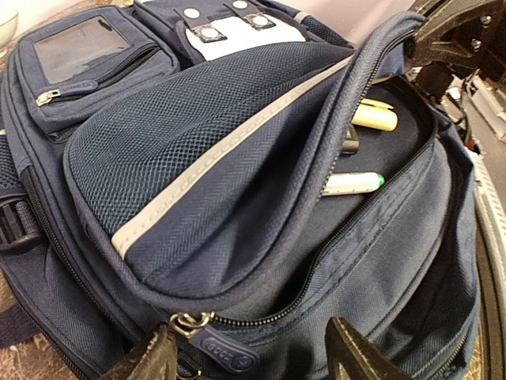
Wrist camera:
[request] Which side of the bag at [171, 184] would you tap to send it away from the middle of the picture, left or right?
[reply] right
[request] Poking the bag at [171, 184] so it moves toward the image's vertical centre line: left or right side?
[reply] left
